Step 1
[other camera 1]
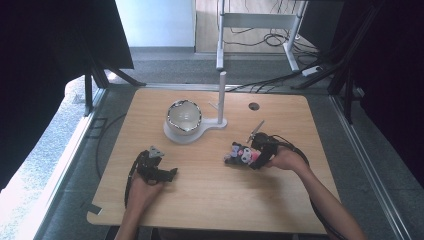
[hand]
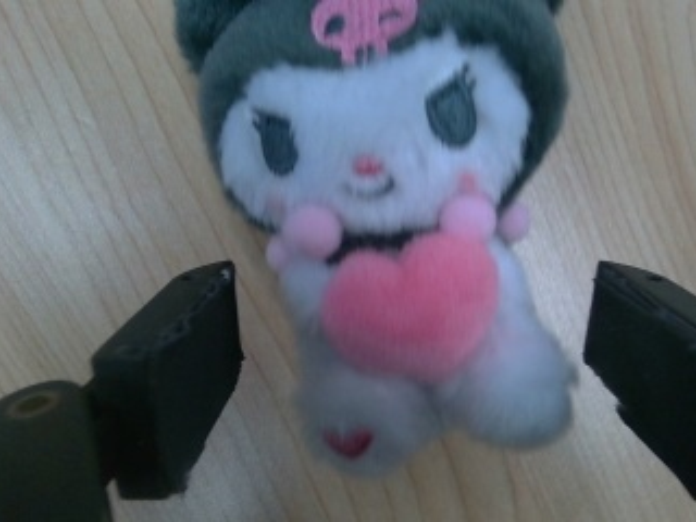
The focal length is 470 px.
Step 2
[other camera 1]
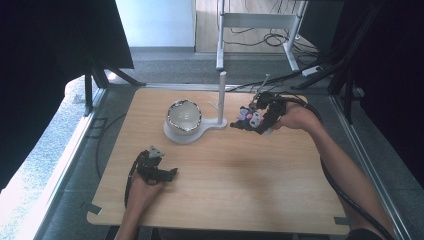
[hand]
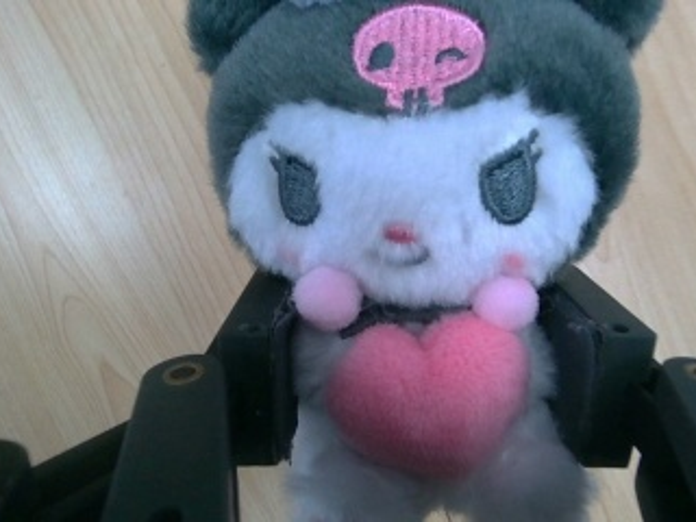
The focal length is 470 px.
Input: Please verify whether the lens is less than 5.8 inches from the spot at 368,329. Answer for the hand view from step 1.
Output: Yes
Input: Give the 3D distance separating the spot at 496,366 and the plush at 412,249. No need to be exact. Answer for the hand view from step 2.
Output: Best guess: 1 inch.
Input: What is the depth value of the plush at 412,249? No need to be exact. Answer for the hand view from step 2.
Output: It's about 3 inches away.
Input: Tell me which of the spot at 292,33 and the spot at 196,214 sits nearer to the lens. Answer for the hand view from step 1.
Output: The spot at 292,33 is in front.
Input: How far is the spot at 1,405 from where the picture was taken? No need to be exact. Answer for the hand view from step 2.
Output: About 11 inches from the camera.
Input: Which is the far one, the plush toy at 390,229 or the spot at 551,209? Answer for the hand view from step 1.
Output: the spot at 551,209
